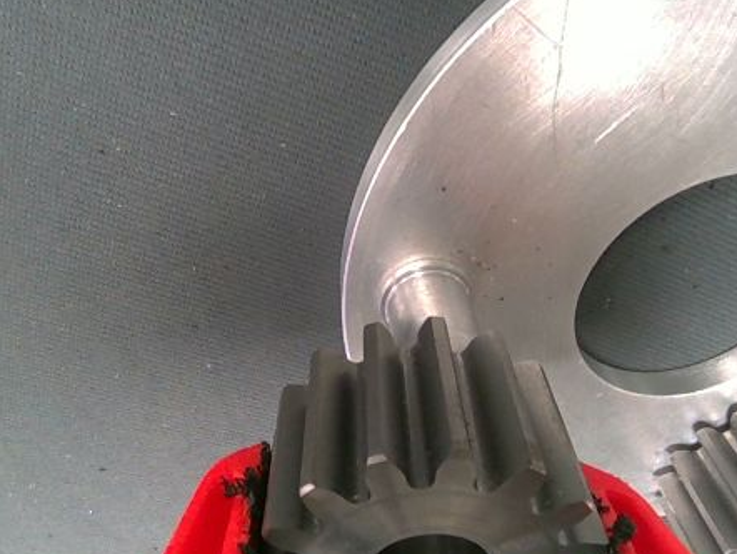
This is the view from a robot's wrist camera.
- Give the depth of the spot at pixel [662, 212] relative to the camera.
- 11.9 cm.
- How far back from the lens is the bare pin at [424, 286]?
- 11.5 cm.
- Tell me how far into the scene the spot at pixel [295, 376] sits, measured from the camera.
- 13.5 cm.
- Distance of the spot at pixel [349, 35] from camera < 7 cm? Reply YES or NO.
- NO.
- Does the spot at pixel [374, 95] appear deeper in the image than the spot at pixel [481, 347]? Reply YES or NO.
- YES.
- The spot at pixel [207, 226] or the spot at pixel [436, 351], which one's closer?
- The spot at pixel [436, 351].
